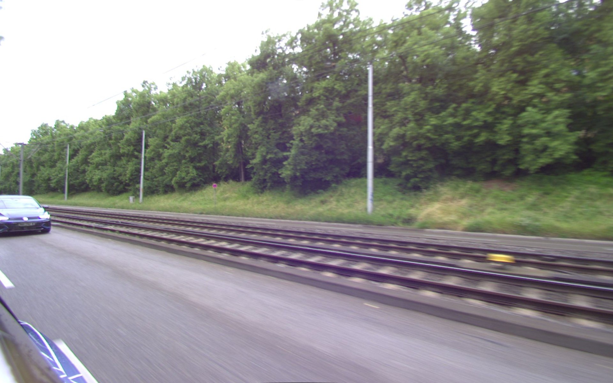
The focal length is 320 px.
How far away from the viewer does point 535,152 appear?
1773 cm

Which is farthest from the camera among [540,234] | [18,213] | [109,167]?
[109,167]

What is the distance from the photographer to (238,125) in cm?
3357

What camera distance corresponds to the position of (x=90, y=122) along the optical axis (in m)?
69.9

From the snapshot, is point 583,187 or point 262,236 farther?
point 583,187

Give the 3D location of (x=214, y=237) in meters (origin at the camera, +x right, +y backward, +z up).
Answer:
(-3.11, -11.37, -1.62)

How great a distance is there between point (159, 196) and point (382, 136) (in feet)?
107

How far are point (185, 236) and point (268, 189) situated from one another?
1957 cm

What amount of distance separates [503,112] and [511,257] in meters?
14.9

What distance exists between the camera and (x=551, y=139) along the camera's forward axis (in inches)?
672

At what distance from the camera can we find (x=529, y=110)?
19.3m

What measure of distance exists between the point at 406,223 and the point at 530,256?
1155 cm

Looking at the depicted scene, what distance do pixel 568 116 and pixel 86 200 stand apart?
2491 inches

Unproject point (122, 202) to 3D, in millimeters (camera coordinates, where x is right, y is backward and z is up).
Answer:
(-26102, -46328, -1760)

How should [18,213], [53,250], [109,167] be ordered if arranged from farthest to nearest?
[109,167]
[18,213]
[53,250]

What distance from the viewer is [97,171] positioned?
53461 mm

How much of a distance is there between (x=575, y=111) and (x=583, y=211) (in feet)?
20.8

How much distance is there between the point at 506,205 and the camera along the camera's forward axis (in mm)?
18292

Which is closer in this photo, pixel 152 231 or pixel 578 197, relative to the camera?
pixel 152 231

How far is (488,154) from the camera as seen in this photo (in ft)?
68.1

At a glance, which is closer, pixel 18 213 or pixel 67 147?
pixel 18 213

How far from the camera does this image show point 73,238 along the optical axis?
444 inches

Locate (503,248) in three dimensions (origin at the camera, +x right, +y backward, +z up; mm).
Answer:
(6219, -9816, -1750)
